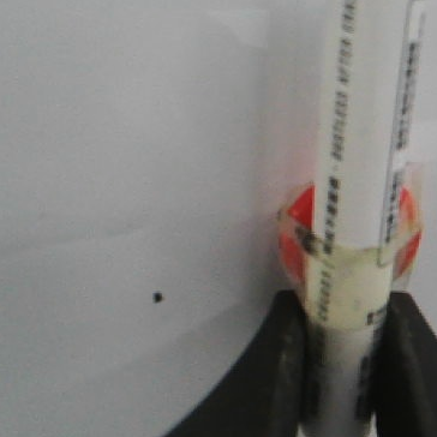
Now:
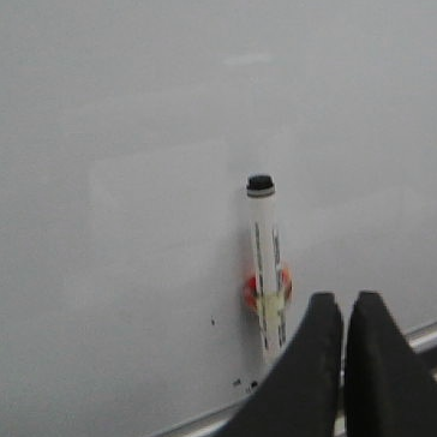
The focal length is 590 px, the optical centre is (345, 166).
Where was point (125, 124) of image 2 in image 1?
out of view
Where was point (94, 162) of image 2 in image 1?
out of view
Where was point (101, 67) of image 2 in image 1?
out of view
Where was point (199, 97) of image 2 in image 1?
out of view
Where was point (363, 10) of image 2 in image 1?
out of view
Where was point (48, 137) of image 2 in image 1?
out of view
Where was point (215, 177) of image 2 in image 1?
out of view
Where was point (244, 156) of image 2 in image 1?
out of view
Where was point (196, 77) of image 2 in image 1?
out of view
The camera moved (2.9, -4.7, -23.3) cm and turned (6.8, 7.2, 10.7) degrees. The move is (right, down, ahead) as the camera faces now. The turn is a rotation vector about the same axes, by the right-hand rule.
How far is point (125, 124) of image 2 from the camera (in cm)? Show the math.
In image 1: out of view, so can't triangulate
Estimated depth ≈ 29.2 cm
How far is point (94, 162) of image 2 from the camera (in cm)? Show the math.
In image 1: out of view, so can't triangulate
Estimated depth ≈ 28.9 cm
